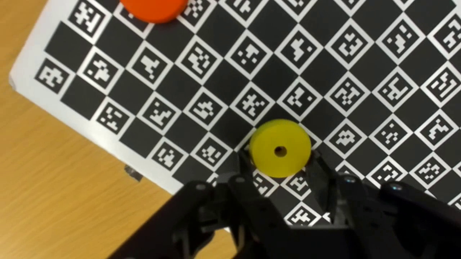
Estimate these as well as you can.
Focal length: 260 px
What would the coordinates of the yellow disc be in the camera's reference frame (x right, y down, z forward), in meters?
=> [0.023, 0.009, 0.157]
